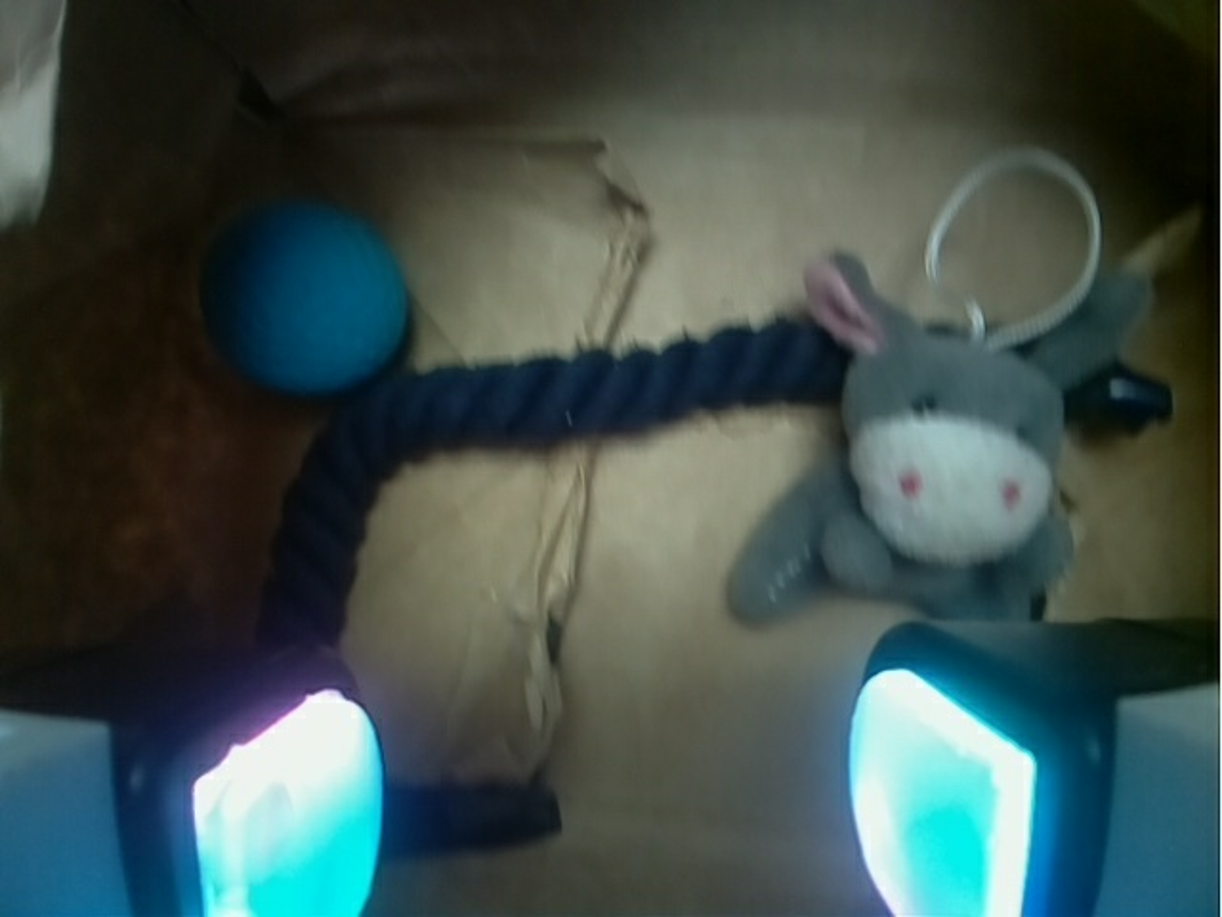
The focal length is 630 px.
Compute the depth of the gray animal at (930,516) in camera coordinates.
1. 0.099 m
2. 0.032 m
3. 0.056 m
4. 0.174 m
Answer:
1
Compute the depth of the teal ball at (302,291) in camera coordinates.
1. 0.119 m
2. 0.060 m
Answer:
1
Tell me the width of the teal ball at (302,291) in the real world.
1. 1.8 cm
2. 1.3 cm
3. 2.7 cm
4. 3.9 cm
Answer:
4
